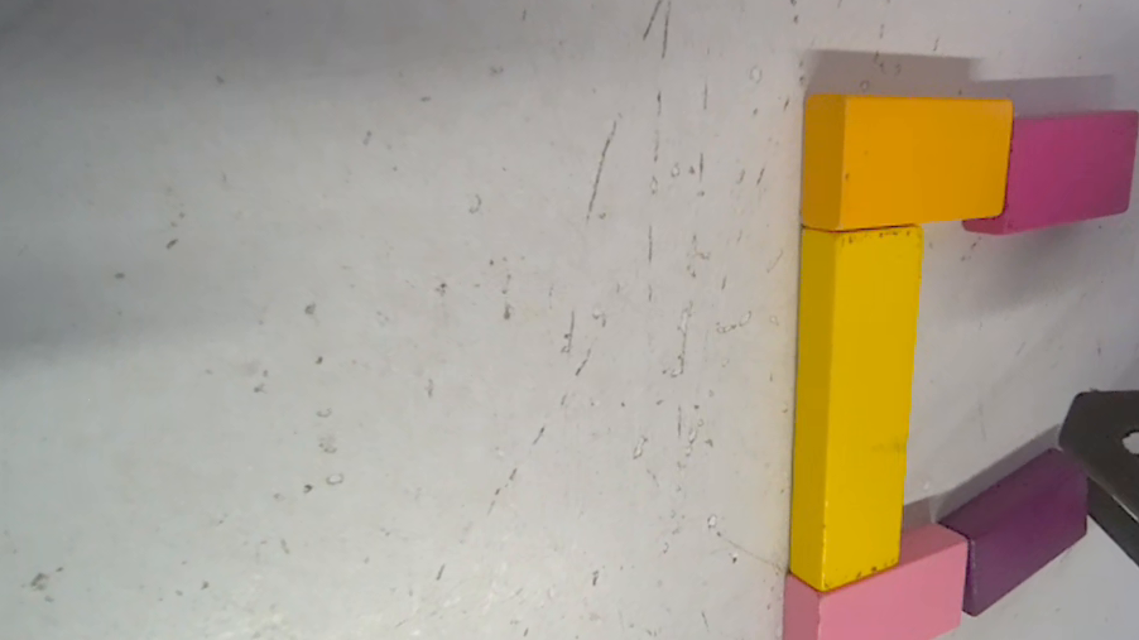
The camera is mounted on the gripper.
<question>Between the long yellow block near 856,268 and the light pink block near 856,625, what's closest to the camera? Use a full sentence.</question>
<answer>Between the long yellow block near 856,268 and the light pink block near 856,625, the one that comes first in depth is the long yellow block.</answer>
<question>Estimate how far from the lens the purple block near 1025,520 is. Use m. Use a full sentence.</question>
<answer>From the lens, the purple block near 1025,520 is about 0.279 metres away.</answer>
<question>How long is the long yellow block near 856,268, measured along its longest visible side? Use m. Use a full sentence.</question>
<answer>The physical length of the long yellow block near 856,268 comes to roughly 0.089 metres.</answer>
